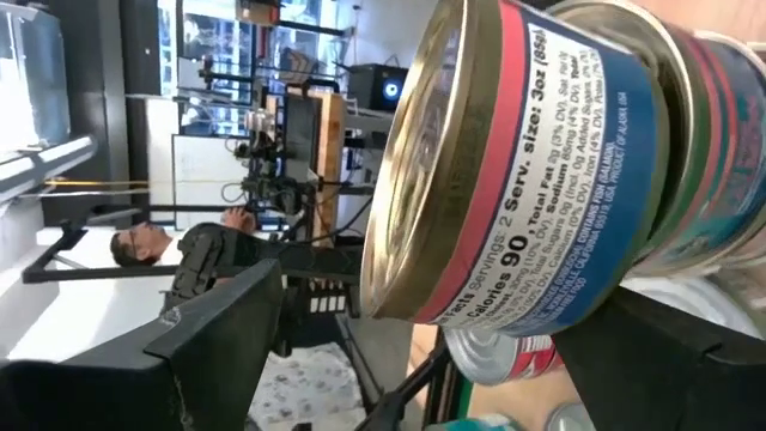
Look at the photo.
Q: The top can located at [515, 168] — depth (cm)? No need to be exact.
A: Roughly 7 cm.
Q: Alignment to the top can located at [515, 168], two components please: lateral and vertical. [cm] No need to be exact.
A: Right 1 cm, then up 4 cm.
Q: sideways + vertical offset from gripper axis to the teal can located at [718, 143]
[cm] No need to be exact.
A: Right 7 cm, then up 4 cm.
